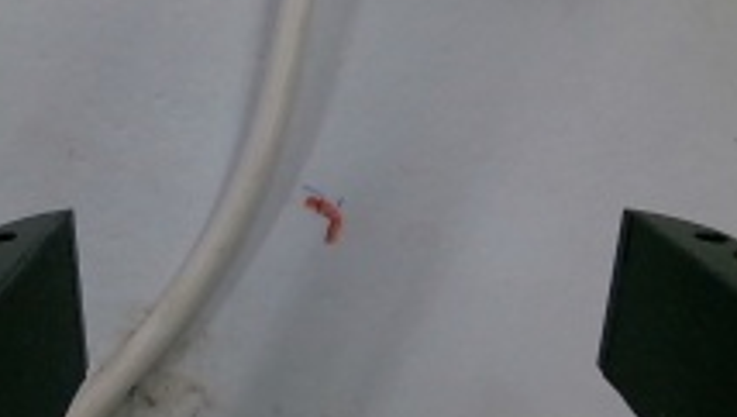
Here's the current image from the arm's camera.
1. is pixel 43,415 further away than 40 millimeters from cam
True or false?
true
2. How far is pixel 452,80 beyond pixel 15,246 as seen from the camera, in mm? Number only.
87
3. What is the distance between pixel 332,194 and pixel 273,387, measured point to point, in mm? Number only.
45
